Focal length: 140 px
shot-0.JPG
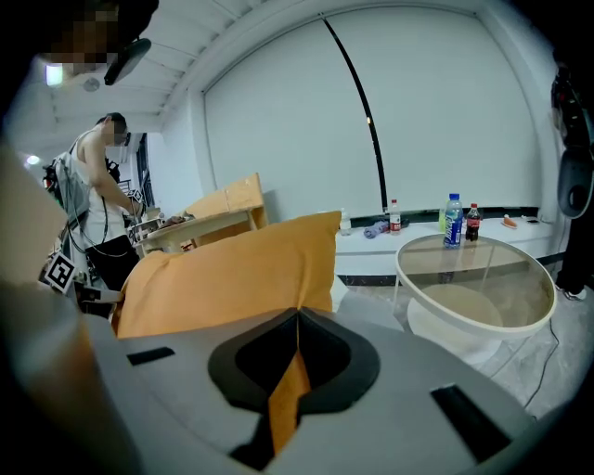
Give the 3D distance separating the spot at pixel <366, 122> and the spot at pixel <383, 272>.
About 107.4 centimeters.

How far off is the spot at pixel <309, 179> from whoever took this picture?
About 108.7 centimeters.

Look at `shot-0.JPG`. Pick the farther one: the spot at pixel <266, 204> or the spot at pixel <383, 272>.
The spot at pixel <266, 204>.

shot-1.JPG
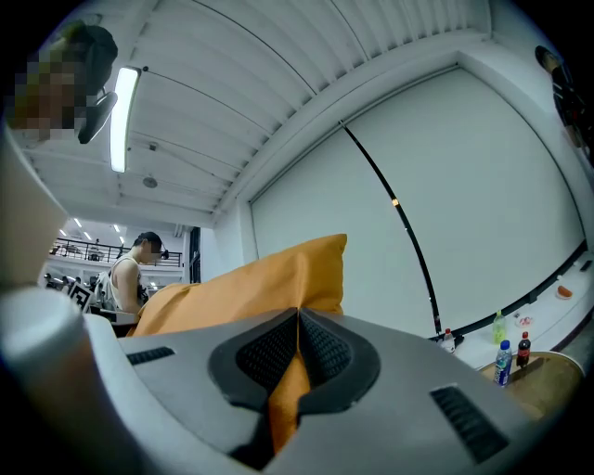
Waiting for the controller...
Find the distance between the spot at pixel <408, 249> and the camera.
About 81.5 centimeters.

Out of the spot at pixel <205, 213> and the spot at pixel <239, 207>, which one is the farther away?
The spot at pixel <205, 213>.

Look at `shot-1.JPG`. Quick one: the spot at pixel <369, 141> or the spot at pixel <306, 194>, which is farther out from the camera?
The spot at pixel <306, 194>.

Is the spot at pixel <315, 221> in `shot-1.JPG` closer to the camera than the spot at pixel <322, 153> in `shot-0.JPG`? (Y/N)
N.

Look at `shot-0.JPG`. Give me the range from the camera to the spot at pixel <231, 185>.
About 113.8 centimeters.

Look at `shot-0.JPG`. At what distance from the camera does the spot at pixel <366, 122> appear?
About 75.8 centimeters.

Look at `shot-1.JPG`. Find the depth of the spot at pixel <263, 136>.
About 152.3 centimeters.

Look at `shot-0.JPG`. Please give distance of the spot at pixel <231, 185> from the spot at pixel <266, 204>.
About 37.4 centimeters.

